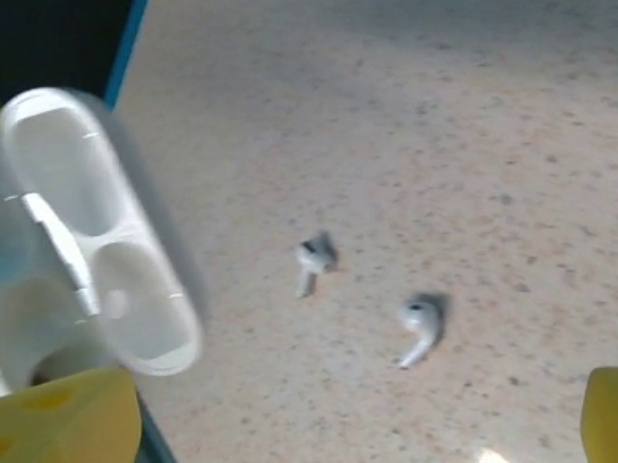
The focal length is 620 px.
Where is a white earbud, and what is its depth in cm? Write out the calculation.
Location: (419, 316)
Endpoints: (420, 300), (420, 359)
Apparent span = 359 - 300 = 59 px
Actual span ≈ 2.6 cm
Distance from the camera = focal length * actual span / apparent span = 620 * 2.6 / 59 = 27.3 cm
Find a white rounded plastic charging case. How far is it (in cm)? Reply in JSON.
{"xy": [24, 225], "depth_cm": 12.1}
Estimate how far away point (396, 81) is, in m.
0.34
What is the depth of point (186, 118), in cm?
52.9
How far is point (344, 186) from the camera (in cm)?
35.1
